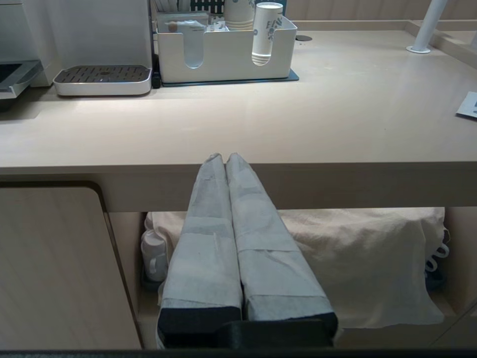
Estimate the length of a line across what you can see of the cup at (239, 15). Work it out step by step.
Actual size ≈ 6.3 cm
Edge pixels: (224, 15), (254, 15)
Apparent size = 254 − 224 = 30 px
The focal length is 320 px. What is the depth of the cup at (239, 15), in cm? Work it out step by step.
Distance = focal length × actual size / apparent size = 320 × 6.3 / 30 = 67.2 cm
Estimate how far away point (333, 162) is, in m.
0.477
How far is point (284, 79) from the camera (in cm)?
71.3
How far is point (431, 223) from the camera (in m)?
0.774
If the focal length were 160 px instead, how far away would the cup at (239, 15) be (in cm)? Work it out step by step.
Distance = focal length × actual size / apparent size = 160 × 6.3 / 30 = 33.6 cm
